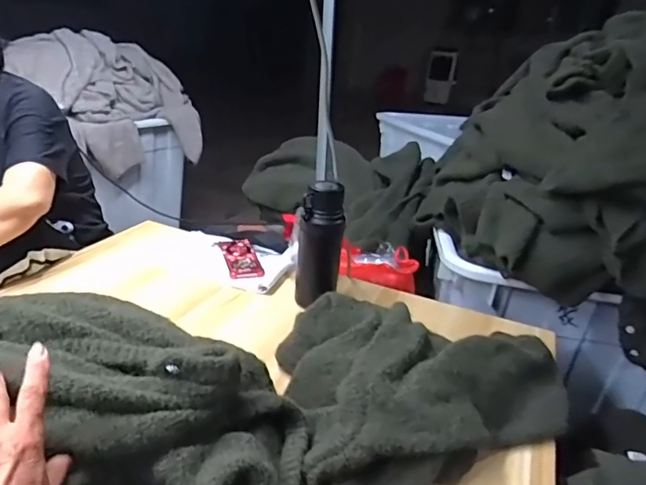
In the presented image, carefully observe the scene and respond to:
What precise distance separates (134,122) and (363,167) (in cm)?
97.6

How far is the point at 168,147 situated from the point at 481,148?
4.413 ft

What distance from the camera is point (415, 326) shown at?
733 mm

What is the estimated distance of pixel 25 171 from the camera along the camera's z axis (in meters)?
0.88

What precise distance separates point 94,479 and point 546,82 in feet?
3.65

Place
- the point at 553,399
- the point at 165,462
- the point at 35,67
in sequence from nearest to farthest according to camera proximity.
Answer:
the point at 165,462 < the point at 553,399 < the point at 35,67

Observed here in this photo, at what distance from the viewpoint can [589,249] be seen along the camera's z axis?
937 millimetres

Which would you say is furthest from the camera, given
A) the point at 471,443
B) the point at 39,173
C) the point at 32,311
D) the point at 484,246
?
the point at 484,246

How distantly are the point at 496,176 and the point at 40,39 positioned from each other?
169.4cm

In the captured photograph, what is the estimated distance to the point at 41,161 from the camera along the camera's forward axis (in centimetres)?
91.3

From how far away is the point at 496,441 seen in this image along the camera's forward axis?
0.65m

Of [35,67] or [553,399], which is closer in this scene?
[553,399]

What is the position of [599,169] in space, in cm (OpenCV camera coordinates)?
(49.9, -13.1, 94.9)

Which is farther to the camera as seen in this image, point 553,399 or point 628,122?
point 628,122

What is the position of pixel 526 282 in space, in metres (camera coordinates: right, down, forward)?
(0.391, 0.080, 0.992)

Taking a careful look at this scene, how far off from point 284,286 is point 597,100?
28.27 inches

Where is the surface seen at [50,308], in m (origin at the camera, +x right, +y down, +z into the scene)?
(-0.307, 0.075, 0.529)

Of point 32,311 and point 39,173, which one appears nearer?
point 32,311

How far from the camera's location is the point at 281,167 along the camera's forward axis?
1501mm

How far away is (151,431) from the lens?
17.94 inches

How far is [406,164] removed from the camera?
4.915 feet

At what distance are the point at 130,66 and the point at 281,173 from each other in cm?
90.9

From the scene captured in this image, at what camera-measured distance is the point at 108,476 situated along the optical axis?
1.388 ft
